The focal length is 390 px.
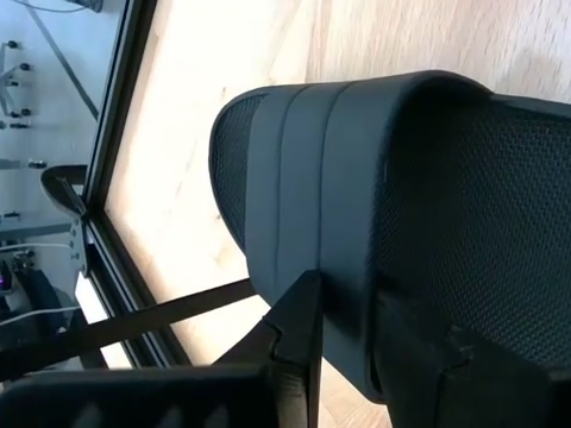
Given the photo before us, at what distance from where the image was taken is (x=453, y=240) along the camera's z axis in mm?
133

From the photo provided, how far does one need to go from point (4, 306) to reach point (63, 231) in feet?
2.110

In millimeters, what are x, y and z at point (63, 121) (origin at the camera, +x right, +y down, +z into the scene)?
(-1611, -672, 2897)

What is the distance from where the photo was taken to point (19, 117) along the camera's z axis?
349.9cm

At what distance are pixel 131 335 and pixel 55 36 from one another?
11.126 ft

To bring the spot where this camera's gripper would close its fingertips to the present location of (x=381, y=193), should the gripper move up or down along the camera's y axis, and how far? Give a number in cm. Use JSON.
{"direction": "up", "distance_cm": 2.5}

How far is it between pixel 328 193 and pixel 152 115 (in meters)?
0.315

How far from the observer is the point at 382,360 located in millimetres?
87

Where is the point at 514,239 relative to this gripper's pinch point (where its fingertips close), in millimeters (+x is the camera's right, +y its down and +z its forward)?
(58, -12, 12)

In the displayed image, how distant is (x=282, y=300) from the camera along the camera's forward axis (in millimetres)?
85

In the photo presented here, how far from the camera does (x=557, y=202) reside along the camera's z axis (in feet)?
0.365

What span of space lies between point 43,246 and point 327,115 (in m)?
3.607

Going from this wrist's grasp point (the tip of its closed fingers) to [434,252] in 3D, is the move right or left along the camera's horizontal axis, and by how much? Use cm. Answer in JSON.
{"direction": "right", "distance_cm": 3.7}

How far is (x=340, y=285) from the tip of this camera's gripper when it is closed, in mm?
11

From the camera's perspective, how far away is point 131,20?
350mm

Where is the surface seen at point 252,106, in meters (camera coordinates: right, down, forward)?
(-0.013, -0.044, 0.159)

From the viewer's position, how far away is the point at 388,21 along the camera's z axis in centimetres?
19.2

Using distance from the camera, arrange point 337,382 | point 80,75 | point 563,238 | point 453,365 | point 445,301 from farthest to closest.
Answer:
point 80,75
point 337,382
point 445,301
point 563,238
point 453,365

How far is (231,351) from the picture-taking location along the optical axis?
0.208 ft

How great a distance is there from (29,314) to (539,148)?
254.3 centimetres

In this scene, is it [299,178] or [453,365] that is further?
[299,178]

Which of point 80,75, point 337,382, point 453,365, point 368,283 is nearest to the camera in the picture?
point 453,365

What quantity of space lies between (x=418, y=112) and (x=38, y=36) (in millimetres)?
3736

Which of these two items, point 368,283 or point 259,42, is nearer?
point 368,283

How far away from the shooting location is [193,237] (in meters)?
0.344

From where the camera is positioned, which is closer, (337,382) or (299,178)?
(299,178)

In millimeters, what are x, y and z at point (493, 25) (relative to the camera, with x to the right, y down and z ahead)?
(89, -81, 158)
